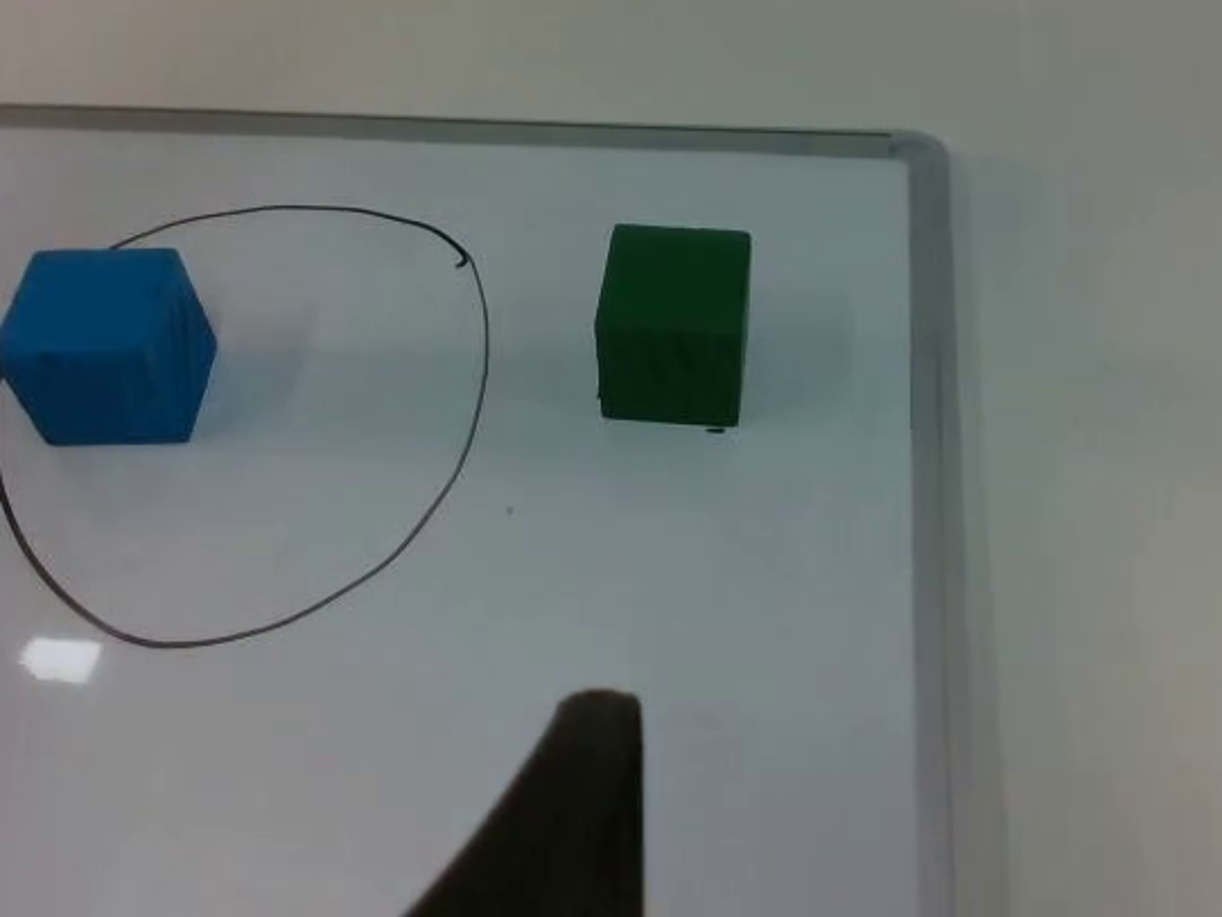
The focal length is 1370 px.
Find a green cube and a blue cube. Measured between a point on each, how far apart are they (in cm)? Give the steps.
Green cube: pixel (671, 317), depth ~ 45.1 cm
Blue cube: pixel (105, 346), depth ~ 44.5 cm
Offset in the image plane ~ 18.2 cm
Depth offset = 45.1 - 44.5 = 0.6 cm
Total distance = sqrt(offset in the image plane**2 + depth offset**2) = sqrt(18.2**2 + 0.6**2) = 18.2 cm
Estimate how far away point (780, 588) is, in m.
0.440
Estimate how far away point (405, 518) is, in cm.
46.2
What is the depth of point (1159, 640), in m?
0.426
